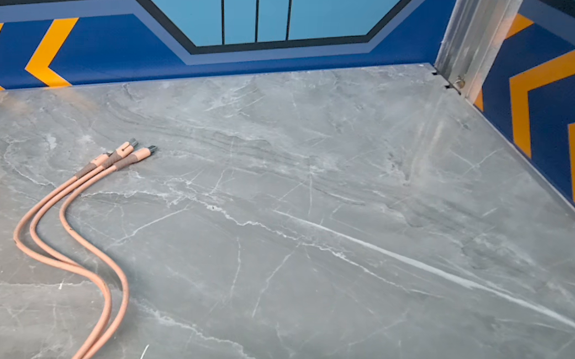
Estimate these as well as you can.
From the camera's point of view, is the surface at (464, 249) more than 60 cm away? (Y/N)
N
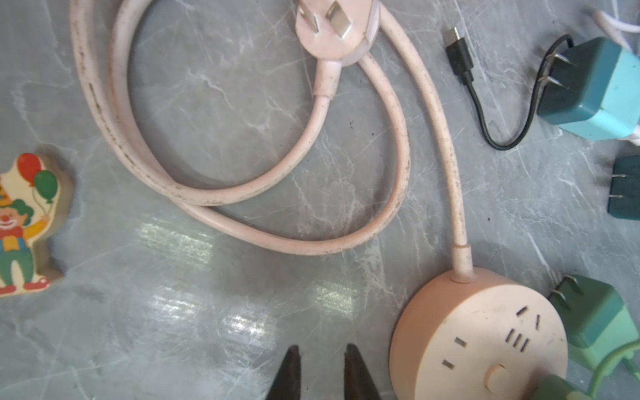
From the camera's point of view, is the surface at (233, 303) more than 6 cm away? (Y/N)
Y
